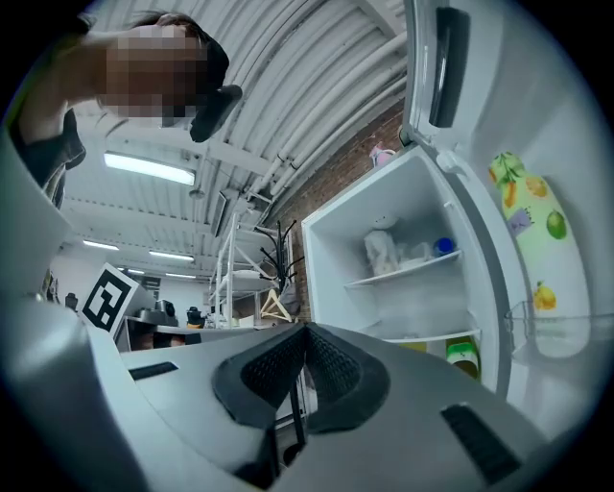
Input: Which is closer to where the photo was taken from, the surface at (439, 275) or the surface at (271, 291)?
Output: the surface at (439, 275)
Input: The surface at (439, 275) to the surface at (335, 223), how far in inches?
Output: 19.8 inches
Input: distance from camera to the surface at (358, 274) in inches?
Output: 24.4 inches
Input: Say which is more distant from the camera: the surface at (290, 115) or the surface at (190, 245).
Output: the surface at (190, 245)
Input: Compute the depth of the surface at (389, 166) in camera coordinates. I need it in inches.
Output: 12.5 inches
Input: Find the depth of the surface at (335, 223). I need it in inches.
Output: 20.5 inches
